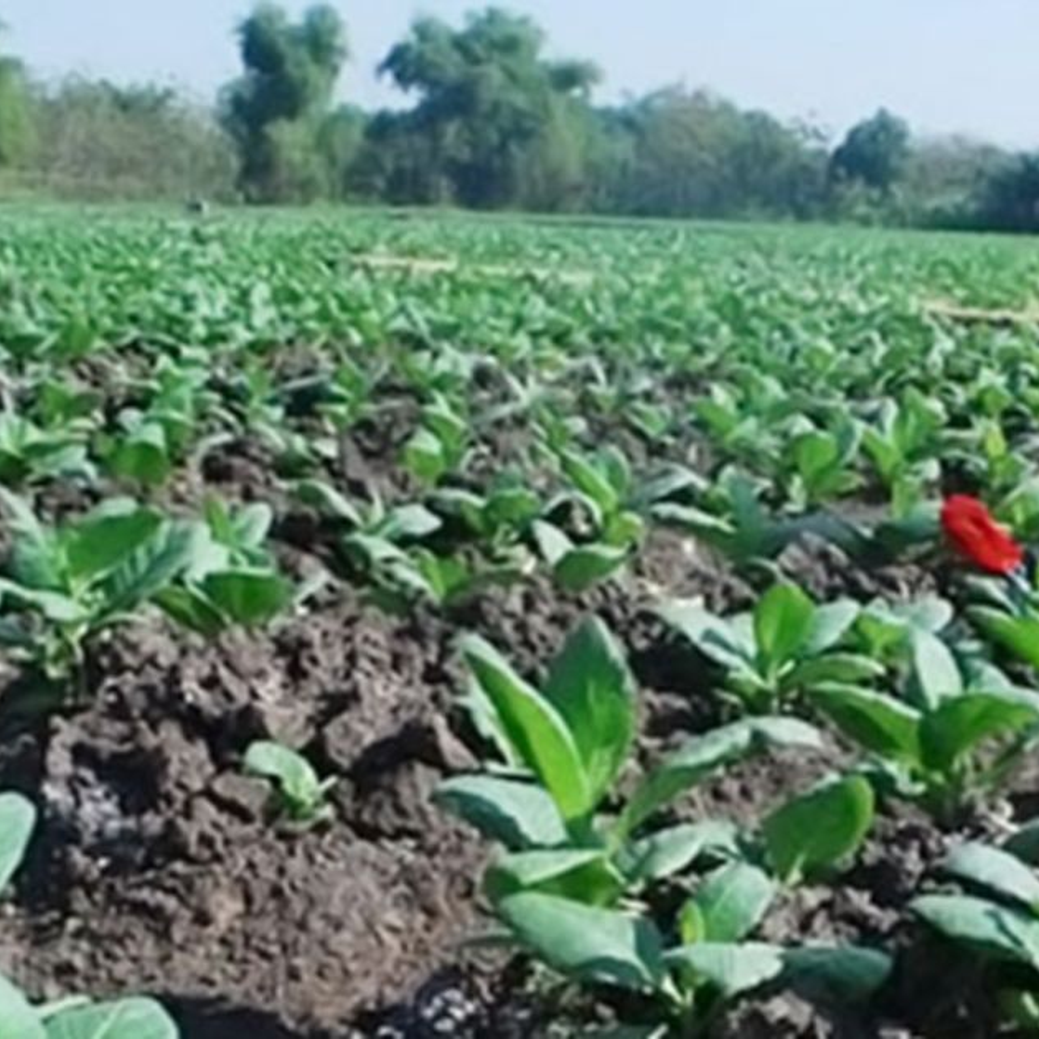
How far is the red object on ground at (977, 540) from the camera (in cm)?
500.8
